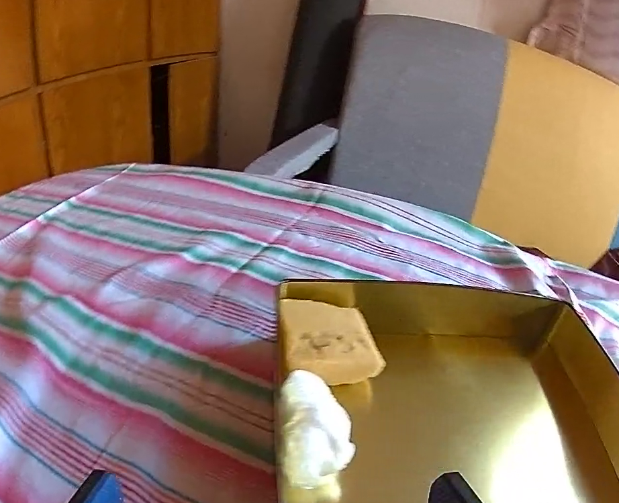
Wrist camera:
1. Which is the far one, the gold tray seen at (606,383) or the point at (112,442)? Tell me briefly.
That's the gold tray seen at (606,383).
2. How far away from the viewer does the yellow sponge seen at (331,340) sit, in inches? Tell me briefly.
Maybe 11.3 in.
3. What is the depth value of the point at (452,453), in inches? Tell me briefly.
It's 9.5 in away.
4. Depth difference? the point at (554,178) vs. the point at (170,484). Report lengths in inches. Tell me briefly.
About 26.9 in.
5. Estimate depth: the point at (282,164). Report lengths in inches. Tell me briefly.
About 29.8 in from the camera.
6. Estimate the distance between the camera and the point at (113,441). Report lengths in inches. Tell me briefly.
Somewhere near 8.7 in.
